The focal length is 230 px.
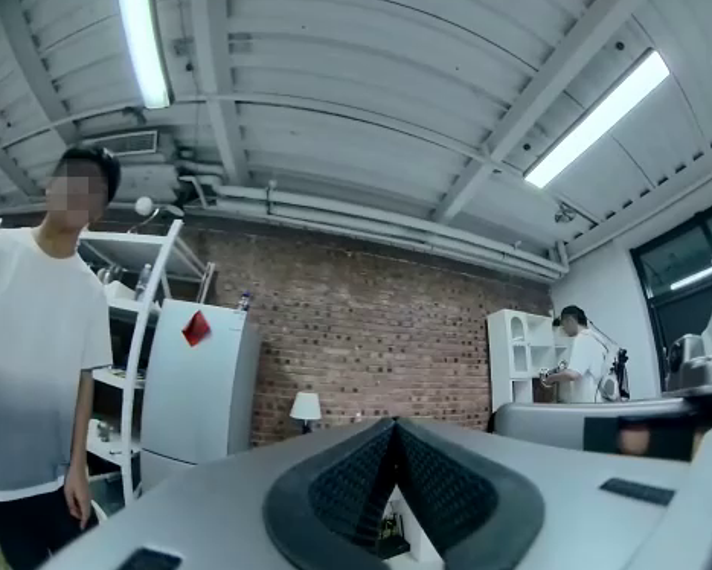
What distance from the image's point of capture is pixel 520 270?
2.421 m

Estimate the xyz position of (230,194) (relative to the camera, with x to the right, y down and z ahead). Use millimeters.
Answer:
(-1030, -747, 1762)

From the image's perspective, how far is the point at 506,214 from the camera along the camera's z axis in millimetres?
2110

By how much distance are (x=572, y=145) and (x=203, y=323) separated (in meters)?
2.487

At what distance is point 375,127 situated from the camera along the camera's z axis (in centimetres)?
157.0

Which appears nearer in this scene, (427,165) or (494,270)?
(427,165)

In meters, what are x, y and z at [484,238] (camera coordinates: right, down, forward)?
(1.216, -0.470, 1.989)

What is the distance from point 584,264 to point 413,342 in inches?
95.99

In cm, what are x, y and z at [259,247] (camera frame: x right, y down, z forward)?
(-88.8, -35.0, 208.6)

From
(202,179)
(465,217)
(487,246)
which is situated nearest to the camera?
(202,179)

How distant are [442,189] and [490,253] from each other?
839 mm

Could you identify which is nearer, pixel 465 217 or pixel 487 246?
pixel 487 246

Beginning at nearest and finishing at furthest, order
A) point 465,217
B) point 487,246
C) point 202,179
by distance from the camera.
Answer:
1. point 202,179
2. point 487,246
3. point 465,217

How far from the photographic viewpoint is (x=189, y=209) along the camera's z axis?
6.950 feet

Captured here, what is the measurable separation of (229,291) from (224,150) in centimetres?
113.9

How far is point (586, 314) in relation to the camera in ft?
6.228

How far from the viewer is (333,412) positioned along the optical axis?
1.636 meters

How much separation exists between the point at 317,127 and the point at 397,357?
6.489ft

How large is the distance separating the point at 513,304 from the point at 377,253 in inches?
67.61

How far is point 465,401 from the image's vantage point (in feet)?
5.903

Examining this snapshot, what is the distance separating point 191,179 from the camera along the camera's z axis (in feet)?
5.526

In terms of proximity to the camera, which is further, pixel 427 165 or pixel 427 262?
pixel 427 262

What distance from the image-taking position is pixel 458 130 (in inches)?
57.28
